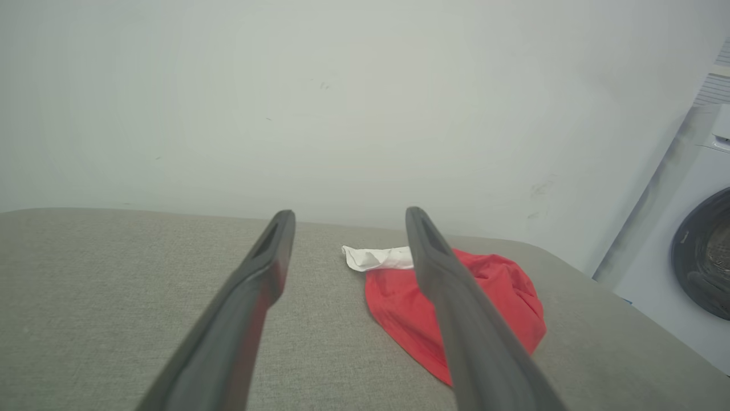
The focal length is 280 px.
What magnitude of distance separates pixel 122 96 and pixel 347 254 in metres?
0.519

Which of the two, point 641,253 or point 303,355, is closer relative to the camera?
point 303,355

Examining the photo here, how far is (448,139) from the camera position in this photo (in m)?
0.725

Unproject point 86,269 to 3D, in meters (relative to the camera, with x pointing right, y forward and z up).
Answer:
(-0.305, 0.292, -0.079)

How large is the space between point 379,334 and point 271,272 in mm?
261

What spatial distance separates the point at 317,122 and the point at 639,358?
0.680 m

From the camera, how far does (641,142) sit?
0.943 m

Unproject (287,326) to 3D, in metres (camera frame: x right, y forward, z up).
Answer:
(-0.078, 0.285, -0.132)

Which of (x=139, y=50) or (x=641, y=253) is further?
(x=641, y=253)

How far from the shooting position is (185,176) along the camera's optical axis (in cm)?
58.8

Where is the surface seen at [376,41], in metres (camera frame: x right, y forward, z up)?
(0.027, 0.592, 0.335)

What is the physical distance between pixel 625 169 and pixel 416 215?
1279 mm

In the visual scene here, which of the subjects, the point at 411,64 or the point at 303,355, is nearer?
the point at 303,355

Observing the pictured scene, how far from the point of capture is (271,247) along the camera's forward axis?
0.085m

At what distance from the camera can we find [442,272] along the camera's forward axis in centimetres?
7.4

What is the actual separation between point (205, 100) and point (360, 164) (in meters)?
0.355

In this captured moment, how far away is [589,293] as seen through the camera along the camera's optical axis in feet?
1.623

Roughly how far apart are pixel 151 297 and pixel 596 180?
1240 mm

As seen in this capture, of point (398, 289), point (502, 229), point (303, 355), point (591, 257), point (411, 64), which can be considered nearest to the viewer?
point (303, 355)

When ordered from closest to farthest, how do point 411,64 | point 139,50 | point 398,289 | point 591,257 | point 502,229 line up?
point 398,289, point 139,50, point 411,64, point 502,229, point 591,257

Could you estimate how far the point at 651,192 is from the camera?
1.018 metres

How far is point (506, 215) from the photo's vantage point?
0.882 m

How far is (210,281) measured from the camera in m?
0.318
